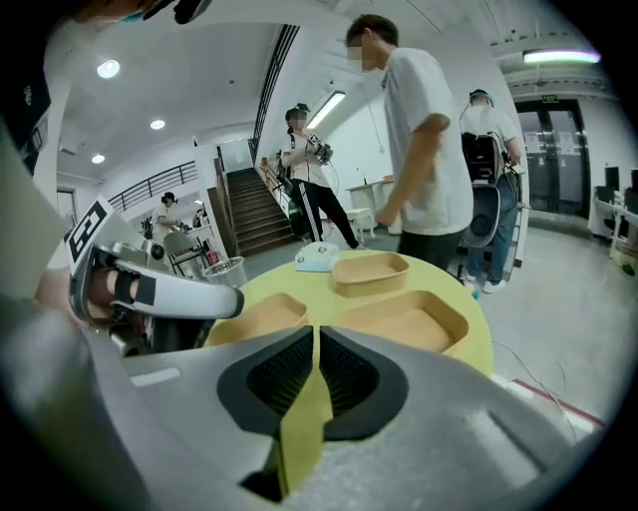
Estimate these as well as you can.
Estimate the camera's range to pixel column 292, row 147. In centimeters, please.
107.1 centimeters
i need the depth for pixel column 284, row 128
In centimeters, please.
247.8 centimeters
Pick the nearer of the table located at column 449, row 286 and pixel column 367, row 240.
the table located at column 449, row 286
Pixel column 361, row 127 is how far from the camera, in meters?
2.090 meters
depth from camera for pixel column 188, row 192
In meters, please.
4.202 meters
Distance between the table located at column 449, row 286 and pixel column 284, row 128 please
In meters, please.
3.495 meters
